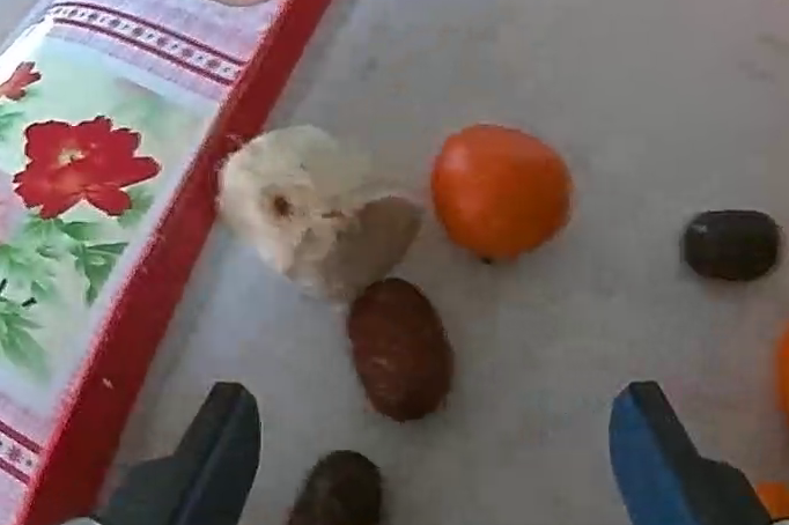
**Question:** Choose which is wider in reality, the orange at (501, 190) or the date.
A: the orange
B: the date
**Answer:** A

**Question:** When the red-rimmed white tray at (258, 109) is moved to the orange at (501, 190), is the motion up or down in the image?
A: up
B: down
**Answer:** B

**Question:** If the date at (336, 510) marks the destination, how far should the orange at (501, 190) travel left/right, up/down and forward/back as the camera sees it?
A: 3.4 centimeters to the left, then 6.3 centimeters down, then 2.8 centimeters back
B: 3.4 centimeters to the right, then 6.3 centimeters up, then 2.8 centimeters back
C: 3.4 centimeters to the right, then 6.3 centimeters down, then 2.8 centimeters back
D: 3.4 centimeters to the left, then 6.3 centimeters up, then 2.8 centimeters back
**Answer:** A

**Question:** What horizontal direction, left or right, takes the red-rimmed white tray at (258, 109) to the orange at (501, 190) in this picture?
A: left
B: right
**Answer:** B

